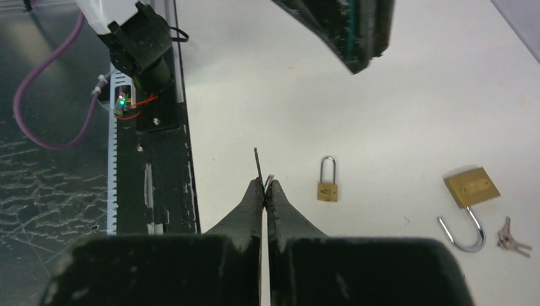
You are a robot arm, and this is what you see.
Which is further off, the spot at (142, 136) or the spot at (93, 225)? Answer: spot at (142, 136)
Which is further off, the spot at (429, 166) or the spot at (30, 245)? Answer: spot at (429, 166)
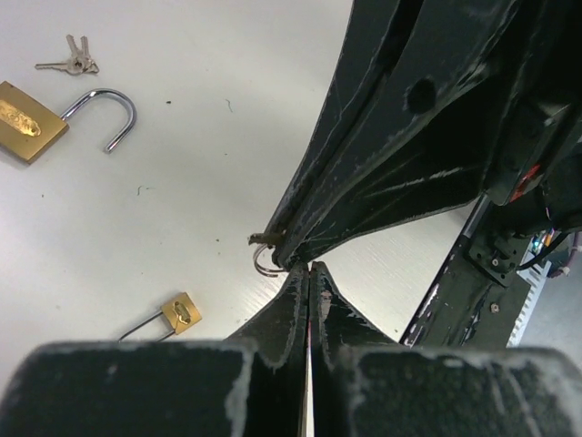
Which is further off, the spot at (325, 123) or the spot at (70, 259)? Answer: spot at (70, 259)
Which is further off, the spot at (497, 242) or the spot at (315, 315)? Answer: spot at (497, 242)
